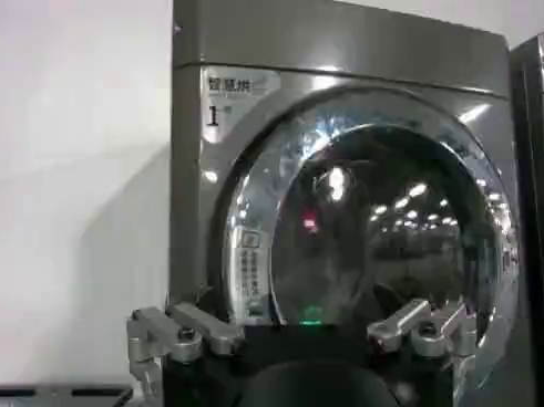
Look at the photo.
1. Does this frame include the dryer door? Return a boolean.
True
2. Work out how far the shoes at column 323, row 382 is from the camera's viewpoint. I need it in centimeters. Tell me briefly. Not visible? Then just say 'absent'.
absent
